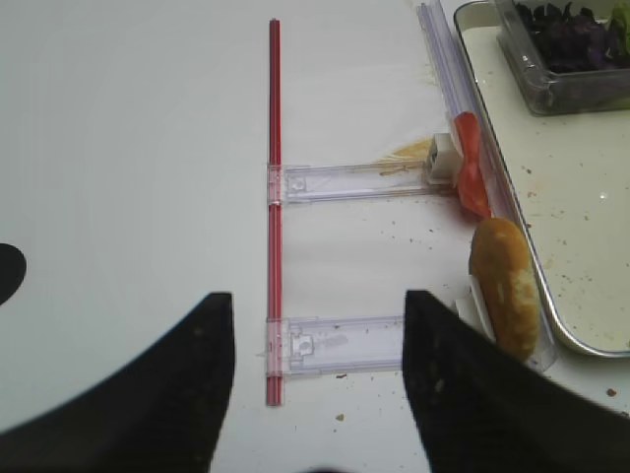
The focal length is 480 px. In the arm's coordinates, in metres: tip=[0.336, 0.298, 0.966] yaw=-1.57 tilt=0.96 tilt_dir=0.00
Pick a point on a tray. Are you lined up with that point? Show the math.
Tray: at (563, 168)
Spot straight below the gripper: (316, 451)
Gap right in the image ≈ 0.208 m
Gap up in the image ≈ 0.209 m
Image right, in the arm's axes = (cos(yaw), sin(yaw)) = (cos(-1.57), sin(-1.57)) = (0.001, -1.000)
Image up, in the arm's axes = (-sin(yaw), cos(yaw)) = (1.000, 0.001)
Move = gap right * image right + gap up * image up = 0.208 * (0.001, -1.000) + 0.209 * (1.000, 0.001) = (0.209, -0.208) m
Goal = tip + move = (0.336, 0.298) + (0.209, -0.208) = (0.545, 0.090) m
Length of the move = sqrt(0.209^2 + (-0.208)^2) = 0.295 m
Lined up (within 0.02 m)? 0.295 >= 0.02, so no
